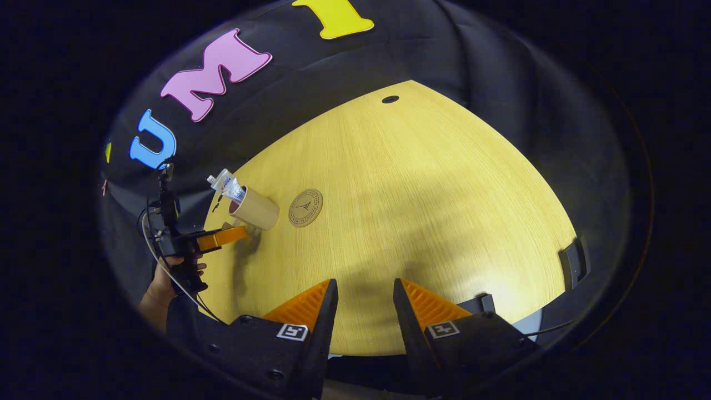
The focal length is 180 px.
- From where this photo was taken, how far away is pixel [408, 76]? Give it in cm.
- About 46.2 cm.
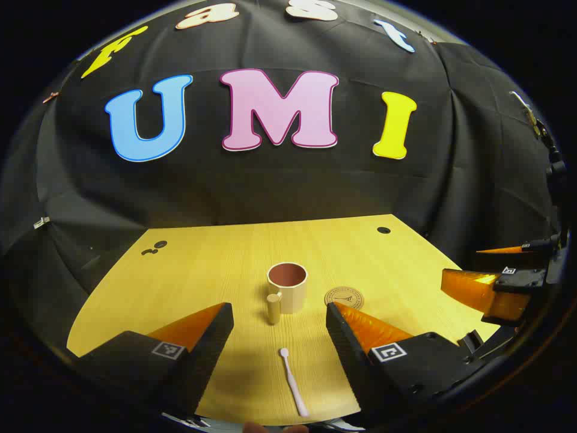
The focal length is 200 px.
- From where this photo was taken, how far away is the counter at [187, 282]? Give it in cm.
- About 42.1 cm.
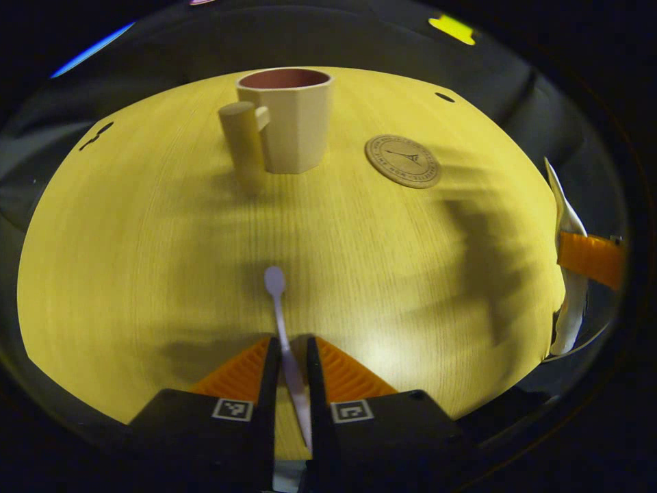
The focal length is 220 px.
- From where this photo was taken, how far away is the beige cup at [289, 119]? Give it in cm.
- About 13.4 cm.
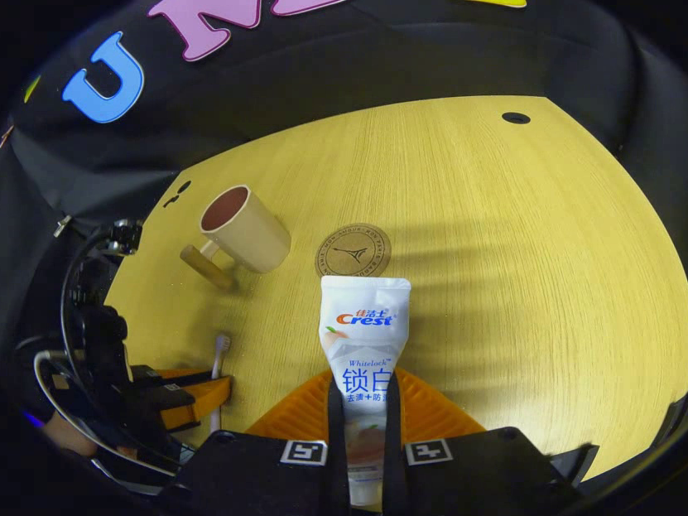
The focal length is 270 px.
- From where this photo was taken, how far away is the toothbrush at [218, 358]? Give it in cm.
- About 27.5 cm.
